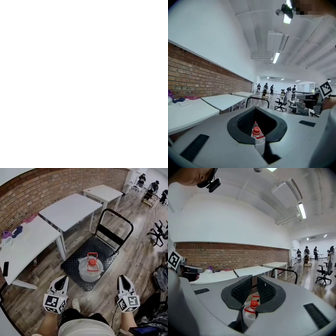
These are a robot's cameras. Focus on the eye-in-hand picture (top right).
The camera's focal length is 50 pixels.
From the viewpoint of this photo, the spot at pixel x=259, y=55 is 2.9 m away.
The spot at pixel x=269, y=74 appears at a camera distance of 4.0 m.
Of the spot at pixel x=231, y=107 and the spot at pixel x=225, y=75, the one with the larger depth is the spot at pixel x=231, y=107.
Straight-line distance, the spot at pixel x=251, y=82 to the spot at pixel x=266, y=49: 2.5 m.
